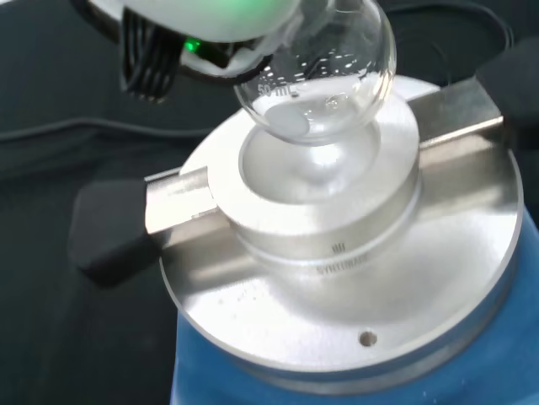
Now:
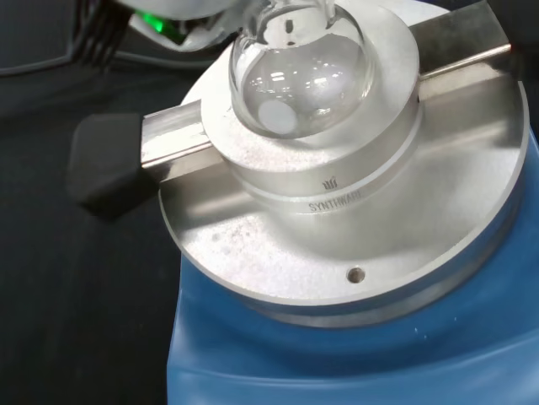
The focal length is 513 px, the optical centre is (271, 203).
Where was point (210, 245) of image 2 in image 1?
[214, 310]
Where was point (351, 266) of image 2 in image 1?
[362, 329]
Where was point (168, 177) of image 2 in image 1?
[172, 242]
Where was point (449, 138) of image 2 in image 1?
[447, 203]
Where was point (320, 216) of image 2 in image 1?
[327, 279]
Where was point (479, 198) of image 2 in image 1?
[482, 260]
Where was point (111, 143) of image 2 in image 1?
[115, 208]
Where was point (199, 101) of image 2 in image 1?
[205, 168]
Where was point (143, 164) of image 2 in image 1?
[148, 229]
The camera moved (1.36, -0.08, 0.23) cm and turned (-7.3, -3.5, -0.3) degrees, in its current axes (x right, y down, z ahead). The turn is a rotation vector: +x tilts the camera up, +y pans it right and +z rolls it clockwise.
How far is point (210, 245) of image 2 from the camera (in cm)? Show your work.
Same point in image 1: (214, 310)
Lens distortion: small
Without the rotation = (214, 310) rotated by (7.3, 3.5, 0.3) degrees = (246, 243)
Disparity in x = 246 - 210 = 36 px
Pixels from centre = 246 - 271 = -25 px
Depth = (focal length * move right - pixels from centre * move ahead) / disparity = (513 * 1.36 - (-25) * 0.23) / 36 = (697.68 - (-5.75)) / 36 = 703.43 / 36 = 19.5 cm
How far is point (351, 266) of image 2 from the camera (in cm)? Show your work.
Same point in image 1: (362, 329)
Lens distortion: small
Without the rotation = (362, 329) rotated by (7.3, 3.5, 0.3) degrees = (392, 263)
Disparity in x = 392 - 351 = 41 px
Pixels from centre = 392 - 271 = 121 px
Depth = (focal length * move right - pixels from centre * move ahead) / disparity = (513 * 1.36 - 121 * 0.23) / 41 = (697.68 - 27.83) / 41 = 669.85 / 41 = 16.3 cm
